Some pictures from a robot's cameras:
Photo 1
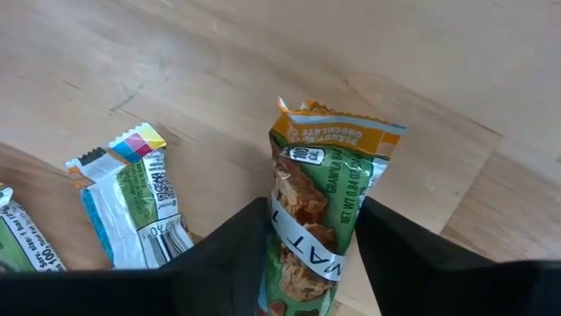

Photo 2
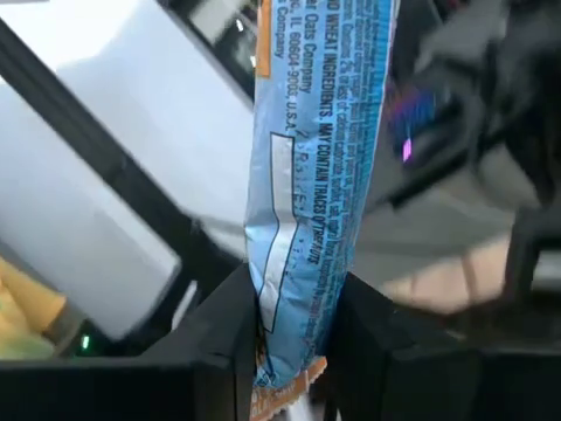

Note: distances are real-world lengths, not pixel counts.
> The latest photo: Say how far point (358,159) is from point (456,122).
approximately 796 mm
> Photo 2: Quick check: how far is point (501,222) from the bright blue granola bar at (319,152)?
approximately 591 mm
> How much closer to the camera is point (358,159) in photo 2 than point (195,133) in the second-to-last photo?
28 mm
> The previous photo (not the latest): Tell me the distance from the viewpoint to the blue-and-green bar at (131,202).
approximately 95 mm
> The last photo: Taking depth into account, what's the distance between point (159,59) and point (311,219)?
approximately 3183 mm
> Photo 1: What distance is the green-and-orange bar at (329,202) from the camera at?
approximately 75 mm
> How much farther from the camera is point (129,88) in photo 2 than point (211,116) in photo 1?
2786 mm
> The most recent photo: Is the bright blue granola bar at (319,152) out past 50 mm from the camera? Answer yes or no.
yes
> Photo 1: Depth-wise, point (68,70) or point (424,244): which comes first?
point (424,244)
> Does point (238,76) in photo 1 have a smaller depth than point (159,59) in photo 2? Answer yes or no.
yes
